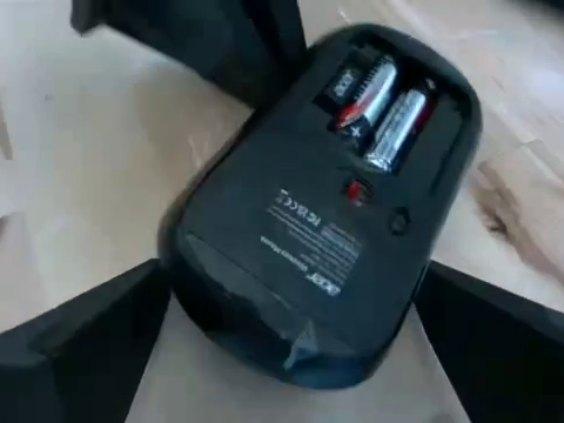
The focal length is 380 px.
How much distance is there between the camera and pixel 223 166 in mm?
90

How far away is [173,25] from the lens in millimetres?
107

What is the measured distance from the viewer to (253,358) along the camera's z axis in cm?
8.2

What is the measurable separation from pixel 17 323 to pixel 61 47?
0.105 meters

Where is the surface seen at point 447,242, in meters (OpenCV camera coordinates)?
(0.051, 0.010, 0.121)

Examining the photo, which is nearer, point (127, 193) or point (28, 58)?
point (127, 193)

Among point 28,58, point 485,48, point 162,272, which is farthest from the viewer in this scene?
point 485,48

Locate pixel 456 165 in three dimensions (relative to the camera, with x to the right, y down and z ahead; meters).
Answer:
(0.046, -0.012, 0.103)

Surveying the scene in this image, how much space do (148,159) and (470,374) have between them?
107 mm

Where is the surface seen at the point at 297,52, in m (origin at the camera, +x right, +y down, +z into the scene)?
(0.005, -0.051, 0.123)

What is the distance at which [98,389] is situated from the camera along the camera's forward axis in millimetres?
66

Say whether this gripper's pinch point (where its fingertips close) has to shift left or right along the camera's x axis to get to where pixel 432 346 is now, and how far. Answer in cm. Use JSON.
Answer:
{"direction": "right", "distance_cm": 3.4}

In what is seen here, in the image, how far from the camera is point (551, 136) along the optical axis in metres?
0.145

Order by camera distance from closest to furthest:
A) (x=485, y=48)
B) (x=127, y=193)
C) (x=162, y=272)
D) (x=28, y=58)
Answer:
1. (x=162, y=272)
2. (x=127, y=193)
3. (x=28, y=58)
4. (x=485, y=48)

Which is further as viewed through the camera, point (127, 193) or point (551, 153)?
point (551, 153)

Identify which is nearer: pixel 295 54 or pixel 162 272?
pixel 162 272

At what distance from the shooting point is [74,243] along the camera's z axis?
0.108 m

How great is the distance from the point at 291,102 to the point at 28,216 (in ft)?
0.280

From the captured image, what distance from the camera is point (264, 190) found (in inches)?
3.49

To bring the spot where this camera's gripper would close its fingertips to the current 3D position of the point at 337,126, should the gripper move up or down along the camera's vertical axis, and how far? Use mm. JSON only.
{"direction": "up", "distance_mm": 41}

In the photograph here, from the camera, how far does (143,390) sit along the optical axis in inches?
3.66

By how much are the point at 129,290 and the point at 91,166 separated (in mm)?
61

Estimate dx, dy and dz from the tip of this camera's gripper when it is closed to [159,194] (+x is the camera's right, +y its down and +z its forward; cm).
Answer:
(-4.3, -2.4, 0.8)

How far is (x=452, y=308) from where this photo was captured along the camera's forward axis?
8.9cm

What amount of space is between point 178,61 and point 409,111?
0.073 metres

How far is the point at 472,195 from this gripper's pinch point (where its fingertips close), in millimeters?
67
